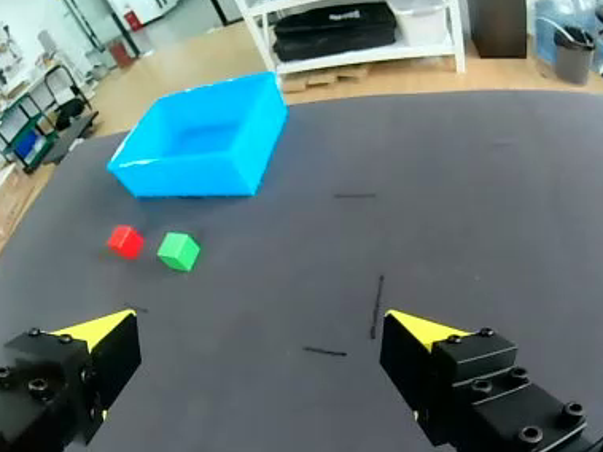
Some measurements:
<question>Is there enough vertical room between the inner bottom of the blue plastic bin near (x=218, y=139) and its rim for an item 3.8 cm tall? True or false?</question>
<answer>True</answer>
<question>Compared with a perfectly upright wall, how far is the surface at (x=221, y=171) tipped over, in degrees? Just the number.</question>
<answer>2</answer>
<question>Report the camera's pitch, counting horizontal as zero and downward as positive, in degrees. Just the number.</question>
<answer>50</answer>
